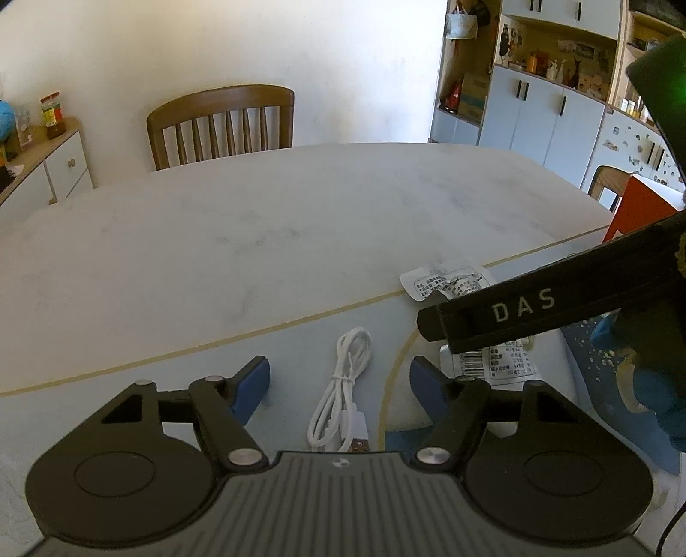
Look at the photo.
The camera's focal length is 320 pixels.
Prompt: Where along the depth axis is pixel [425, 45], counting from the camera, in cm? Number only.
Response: 92.4

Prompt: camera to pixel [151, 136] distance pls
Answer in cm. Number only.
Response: 69.0

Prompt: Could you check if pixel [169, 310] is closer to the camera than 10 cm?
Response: No

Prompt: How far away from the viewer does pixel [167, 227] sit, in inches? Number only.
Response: 10.4

